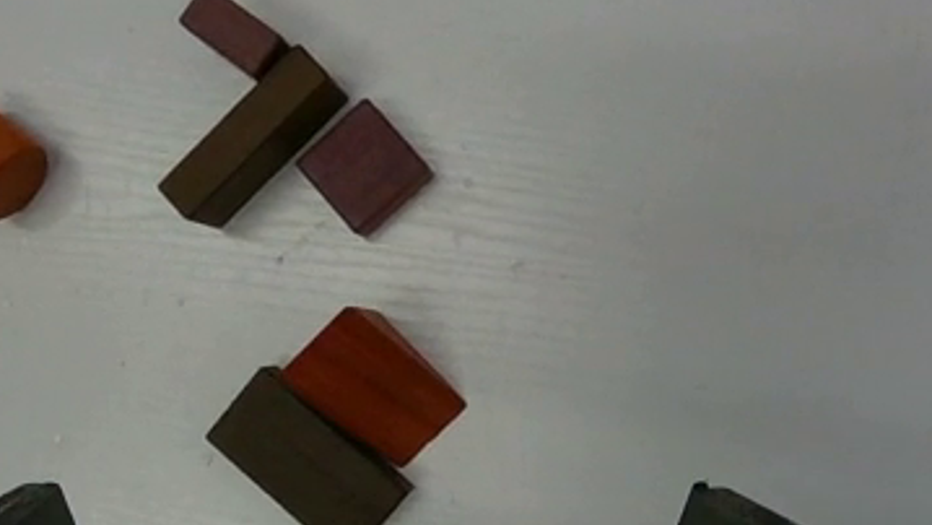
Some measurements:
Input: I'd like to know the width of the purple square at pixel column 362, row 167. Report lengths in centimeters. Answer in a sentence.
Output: The width across the purple square at pixel column 362, row 167 works out to 2.9 cm.
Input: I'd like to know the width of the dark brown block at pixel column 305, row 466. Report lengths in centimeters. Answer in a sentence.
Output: The width across the dark brown block at pixel column 305, row 466 works out to 2.9 cm.
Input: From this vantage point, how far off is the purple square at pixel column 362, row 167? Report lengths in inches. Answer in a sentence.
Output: The purple square at pixel column 362, row 167 appears at a camera distance of 12.0 in.
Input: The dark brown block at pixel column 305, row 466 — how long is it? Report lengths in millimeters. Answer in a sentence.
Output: Along its longest axis, the dark brown block at pixel column 305, row 466 measures 59 mm.
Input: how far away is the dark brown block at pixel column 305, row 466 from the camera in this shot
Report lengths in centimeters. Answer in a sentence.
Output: In camera coordinates, the dark brown block at pixel column 305, row 466 has a depth of 31.1 cm.
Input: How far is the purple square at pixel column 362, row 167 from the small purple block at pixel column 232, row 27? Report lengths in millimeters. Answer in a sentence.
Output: The estimated distance from the small purple block at pixel column 232, row 27 to the purple square at pixel column 362, row 167 is 55 mm.
